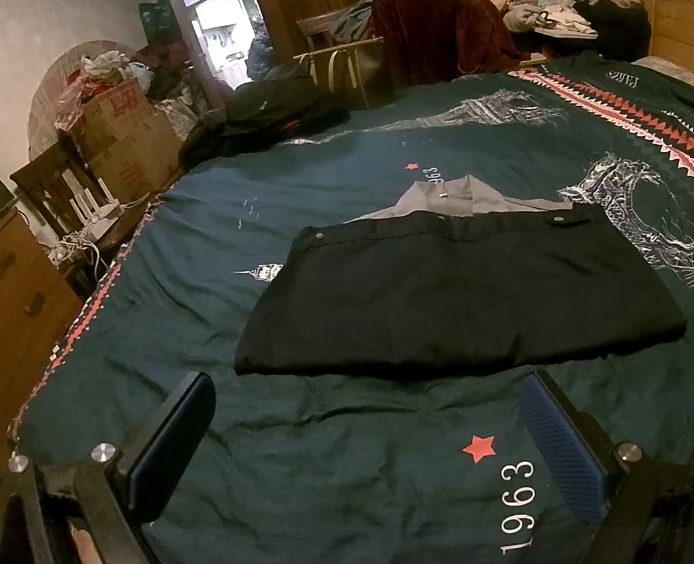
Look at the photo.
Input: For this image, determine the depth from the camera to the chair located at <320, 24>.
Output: Estimated at 156.5 cm.
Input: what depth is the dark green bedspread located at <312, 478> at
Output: 29.4 cm, roughly.
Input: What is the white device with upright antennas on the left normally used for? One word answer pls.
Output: Internet
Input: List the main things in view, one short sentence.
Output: A bed with a dark patterned bedspread, folded black and grey clothing, a wooden chair, cardboard boxes, a white router, a wooden drawer unit, a bag and two gripper fingers.
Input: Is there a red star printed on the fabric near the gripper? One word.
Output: Yes
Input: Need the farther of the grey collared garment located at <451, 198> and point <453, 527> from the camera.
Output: I think the grey collared garment located at <451, 198>.
